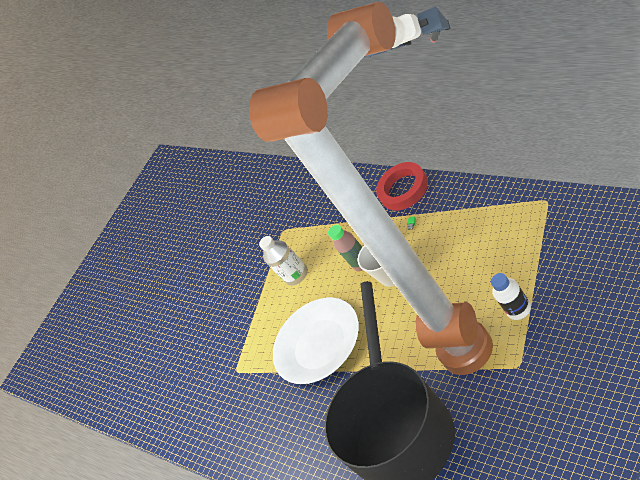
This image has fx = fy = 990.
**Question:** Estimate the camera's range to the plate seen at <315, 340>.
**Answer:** 202 centimeters

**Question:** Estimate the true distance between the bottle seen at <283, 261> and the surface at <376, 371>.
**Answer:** 41 centimeters

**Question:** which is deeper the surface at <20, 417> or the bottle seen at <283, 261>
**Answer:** the surface at <20, 417>

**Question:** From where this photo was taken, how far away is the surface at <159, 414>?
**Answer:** 213 centimeters

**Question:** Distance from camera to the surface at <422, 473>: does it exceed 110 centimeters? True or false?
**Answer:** true

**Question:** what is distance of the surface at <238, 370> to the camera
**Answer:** 209 centimeters

